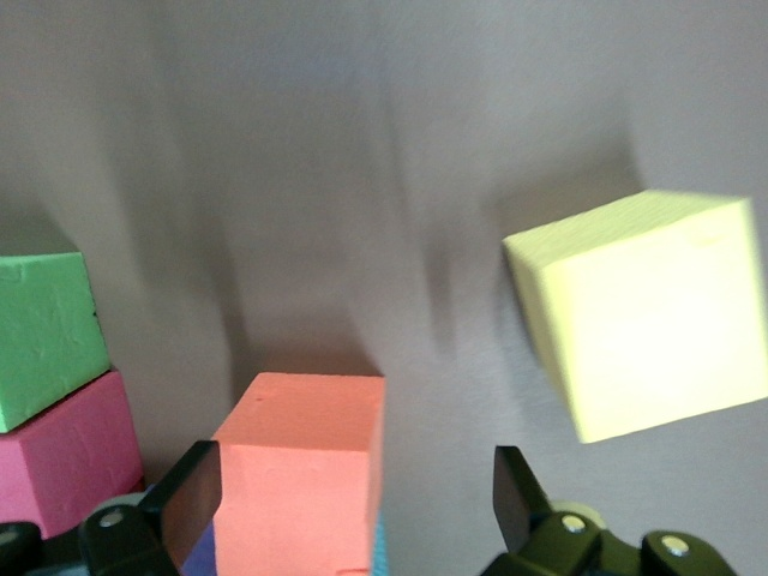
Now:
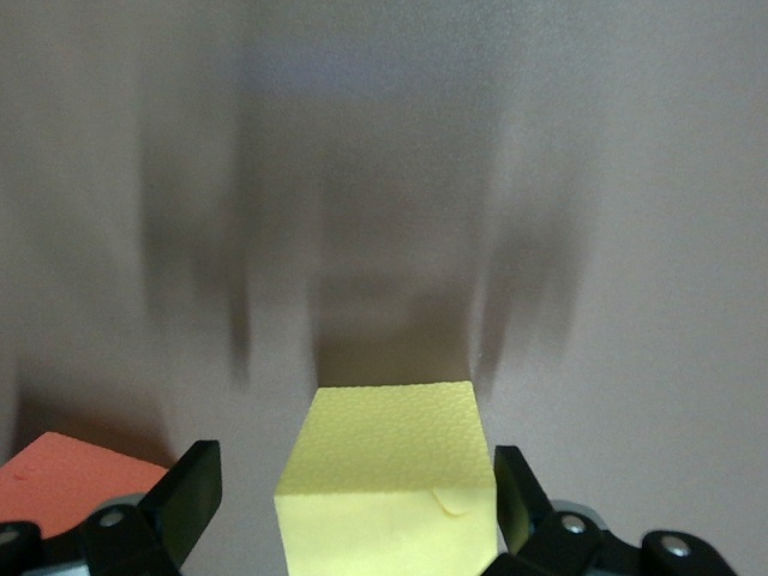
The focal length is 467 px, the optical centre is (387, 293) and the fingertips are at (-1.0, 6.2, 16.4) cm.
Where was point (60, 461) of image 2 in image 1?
[283, 386]
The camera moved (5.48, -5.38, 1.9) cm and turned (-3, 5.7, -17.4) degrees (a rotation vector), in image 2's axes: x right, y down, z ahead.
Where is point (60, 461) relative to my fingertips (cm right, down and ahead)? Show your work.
Same point in image 1: (283, 386)
Lens distortion: small
With the camera's turn undone = (283, 386) rotated by (3, -5.7, 17.4) degrees = (214, 320)
Disparity in x = 214 - 60 = 154 px
Pixels from centre = 214 - 387 = -173 px
Depth = (focal length · move right - pixels from centre · move ahead) / disparity = (467 · 5.48 - (-173) · 1.9) / 154 = (2559.16 - (-328.7)) / 154 = 2887.86 / 154 = 18.8 cm
Right of the camera ≈ -13.3 cm
Down from the camera ≈ 6.9 cm
From the fingertips = (right, down, depth) - fingertips = (-13.3, 6.9, 18.8) - (-1.0, 6.2, 16.4) = (-12.3, 0.7, 2.4) cm
Would the fingertips close on that exact spot? no
